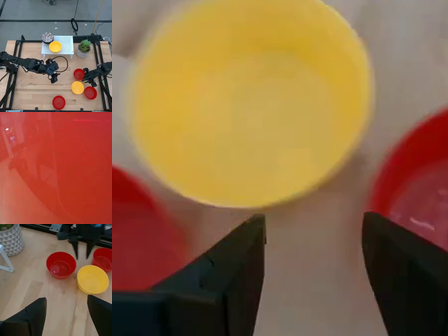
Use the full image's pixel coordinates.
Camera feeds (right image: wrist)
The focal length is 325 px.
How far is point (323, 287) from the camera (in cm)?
16.9
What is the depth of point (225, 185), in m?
0.170
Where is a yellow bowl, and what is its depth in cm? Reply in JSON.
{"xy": [249, 94], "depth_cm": 19.9}
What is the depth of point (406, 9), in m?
0.210
